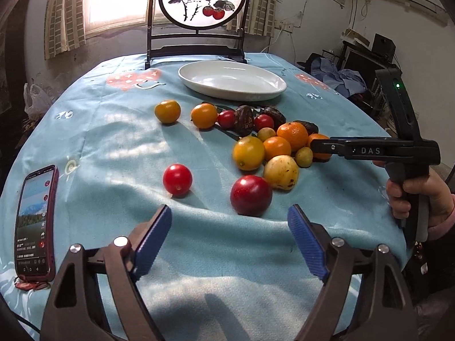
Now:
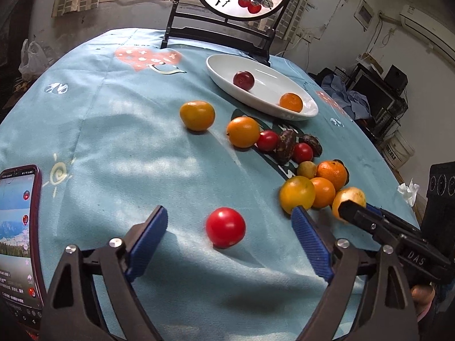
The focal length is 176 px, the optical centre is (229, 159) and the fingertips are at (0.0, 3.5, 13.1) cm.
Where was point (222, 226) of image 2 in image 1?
[171, 176]
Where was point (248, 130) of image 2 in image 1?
[206, 113]
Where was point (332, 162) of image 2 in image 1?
[288, 123]
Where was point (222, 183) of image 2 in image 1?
[185, 154]
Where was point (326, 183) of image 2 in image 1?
[280, 140]
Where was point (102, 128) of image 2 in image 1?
[100, 134]
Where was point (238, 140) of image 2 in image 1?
[200, 122]
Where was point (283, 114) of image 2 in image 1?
[248, 96]
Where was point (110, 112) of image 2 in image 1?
[105, 122]
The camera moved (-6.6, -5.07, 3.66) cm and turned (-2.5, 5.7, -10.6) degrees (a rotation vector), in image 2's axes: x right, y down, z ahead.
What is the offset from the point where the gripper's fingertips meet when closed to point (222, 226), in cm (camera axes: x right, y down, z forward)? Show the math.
Same point in image 1: (171, 176)
Lens distortion: small
Corrected for the turn = (171, 176) rotated by (2.5, -5.7, 10.6) degrees = (150, 156)
Shift in x = 150 − 222 = -72 px
Pixels from centre = 150 − 229 = -79 px
Depth = (focal length × move right − pixels from centre × move ahead) ÷ shift = (176 × (-6.6) − (-79) × 3.66) ÷ (-72) = (-1161.6 − (-289.14)) ÷ (-72) = -872.46 ÷ (-72) = 12.1 cm
Right of the camera ≈ -0.5 cm
Down from the camera ≈ 4.8 cm
Offset = (right, down, depth) − fingertips = (-0.5, 4.8, 12.1) − (0.0, 3.5, 13.1) = (-0.5, 1.3, -1.0) cm
Between the fingers? maybe
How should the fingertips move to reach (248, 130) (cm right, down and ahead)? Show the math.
Same point in image 1: (206, 113)
Lens distortion: small
Corrected for the turn = (206, 113) rotated by (2.5, -5.7, 10.6) degrees = (197, 99)
Shift in x = 197 − 248 = -51 px
Pixels from centre = 197 − 229 = -32 px
Depth = (focal length × move right − pixels from centre × move ahead) ÷ shift = (176 × (-6.6) − (-32) × 3.66) ÷ (-51) = (-1161.6 − (-117.12)) ÷ (-51) = -1044.48 ÷ (-51) = 20.5 cm
Right of the camera = (x − centre x) × depth ÷ focal length = (248 − 229) × 20.5 ÷ 176 = 2.2 cm
Down from the camera = (y − centre y) × depth ÷ focal length = (130 − 159) × 20.5 ÷ 176 = -3.4 cm
Offset = (right, down, depth) − fingertips = (2.2, -3.4, 20.5) − (0.0, 3.5, 13.1) = (2.2, -6.9, 7.4) cm
Between the fingers? no
